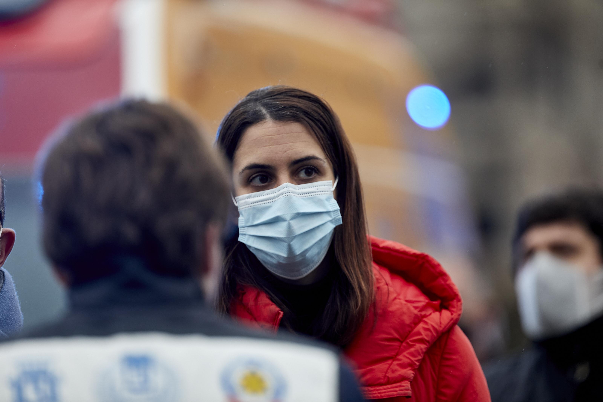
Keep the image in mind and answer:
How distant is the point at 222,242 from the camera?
3.01 metres

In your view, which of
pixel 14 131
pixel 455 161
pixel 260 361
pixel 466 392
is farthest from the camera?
pixel 455 161

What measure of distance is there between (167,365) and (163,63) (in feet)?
29.1

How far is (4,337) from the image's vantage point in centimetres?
406

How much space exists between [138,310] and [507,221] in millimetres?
50136

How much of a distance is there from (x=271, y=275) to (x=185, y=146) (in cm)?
199

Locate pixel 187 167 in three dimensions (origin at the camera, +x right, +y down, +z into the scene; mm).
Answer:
(-230, -68, 2738)

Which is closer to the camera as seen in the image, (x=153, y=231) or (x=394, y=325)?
(x=153, y=231)

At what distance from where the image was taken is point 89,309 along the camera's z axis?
8.86 feet

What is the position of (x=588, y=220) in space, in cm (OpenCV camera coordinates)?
(156, 10, 738)

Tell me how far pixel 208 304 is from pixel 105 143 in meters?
0.42

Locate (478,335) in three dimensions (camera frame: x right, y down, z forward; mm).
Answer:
(1668, 1265, 12836)

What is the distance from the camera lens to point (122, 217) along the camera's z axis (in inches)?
104

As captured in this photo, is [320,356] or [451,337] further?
[451,337]

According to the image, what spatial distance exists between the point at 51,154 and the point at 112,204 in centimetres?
25

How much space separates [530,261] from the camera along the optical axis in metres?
7.88

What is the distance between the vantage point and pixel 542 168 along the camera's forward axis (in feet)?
175

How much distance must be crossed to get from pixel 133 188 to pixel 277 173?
1.92 metres

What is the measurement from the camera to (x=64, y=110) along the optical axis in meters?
10.6

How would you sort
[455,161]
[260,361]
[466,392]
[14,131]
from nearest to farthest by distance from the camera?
[260,361] → [466,392] → [14,131] → [455,161]

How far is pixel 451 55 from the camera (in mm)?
57187

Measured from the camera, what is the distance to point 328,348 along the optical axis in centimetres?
273

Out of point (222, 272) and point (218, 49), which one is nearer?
point (222, 272)
